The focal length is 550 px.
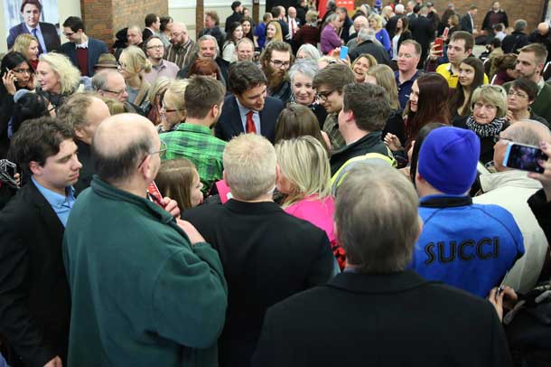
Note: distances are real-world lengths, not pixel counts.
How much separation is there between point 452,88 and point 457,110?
1.67 ft

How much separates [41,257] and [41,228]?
0.12m

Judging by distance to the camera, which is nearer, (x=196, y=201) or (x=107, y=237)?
(x=107, y=237)

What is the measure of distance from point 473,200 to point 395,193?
4.54ft

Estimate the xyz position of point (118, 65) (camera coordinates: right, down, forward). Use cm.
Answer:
(-178, -134, 631)

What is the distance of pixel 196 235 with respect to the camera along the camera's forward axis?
203cm

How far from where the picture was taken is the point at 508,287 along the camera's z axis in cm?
257

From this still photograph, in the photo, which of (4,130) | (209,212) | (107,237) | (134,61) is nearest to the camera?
(107,237)

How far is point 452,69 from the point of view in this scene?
656 centimetres

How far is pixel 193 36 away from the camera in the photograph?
1530 cm

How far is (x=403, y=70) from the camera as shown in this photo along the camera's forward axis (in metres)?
6.23

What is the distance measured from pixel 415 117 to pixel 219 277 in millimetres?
2949

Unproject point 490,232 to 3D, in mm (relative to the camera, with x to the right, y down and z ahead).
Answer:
(844, 193, 2172)

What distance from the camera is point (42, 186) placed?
2561 millimetres

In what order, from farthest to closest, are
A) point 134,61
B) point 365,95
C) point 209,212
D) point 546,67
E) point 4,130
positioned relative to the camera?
point 546,67 → point 134,61 → point 4,130 → point 365,95 → point 209,212

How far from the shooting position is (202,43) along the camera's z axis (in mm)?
6867

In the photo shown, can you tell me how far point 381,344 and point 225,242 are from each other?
859mm

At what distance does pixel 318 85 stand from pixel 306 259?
2547 millimetres

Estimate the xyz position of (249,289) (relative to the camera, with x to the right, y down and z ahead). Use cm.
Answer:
(-10, 41, 212)

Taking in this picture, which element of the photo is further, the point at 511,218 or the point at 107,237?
the point at 511,218

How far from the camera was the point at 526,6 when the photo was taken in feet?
68.4

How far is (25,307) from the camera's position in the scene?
2355mm

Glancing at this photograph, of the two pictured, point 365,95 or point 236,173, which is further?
point 365,95
